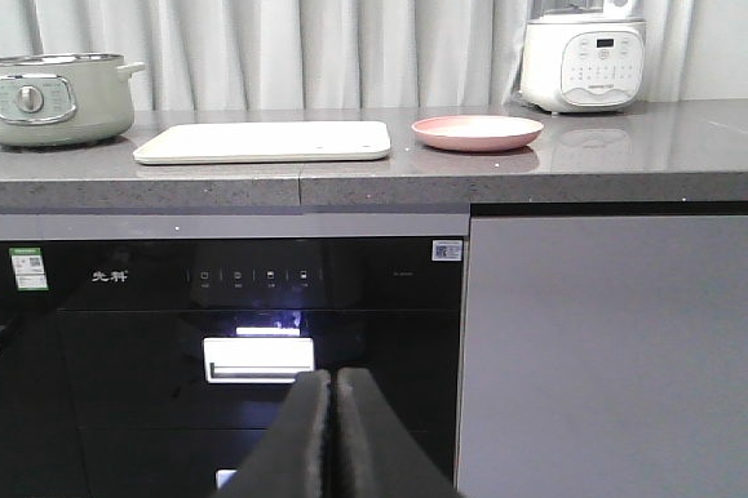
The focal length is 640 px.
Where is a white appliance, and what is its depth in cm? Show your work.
Pixel: (583, 63)
Opposite edges: (525, 39), (644, 39)
Size in the image = 644 - 525 = 119 px
Actual size: about 21.5 cm
Depth = focal length * actual size / size in the image = 640 * 21.5 / 119 = 115.6 cm
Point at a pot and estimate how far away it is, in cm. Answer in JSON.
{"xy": [45, 99], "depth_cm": 98.6}
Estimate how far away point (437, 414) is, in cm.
98.5
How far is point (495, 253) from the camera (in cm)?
86.8
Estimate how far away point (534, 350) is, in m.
0.92
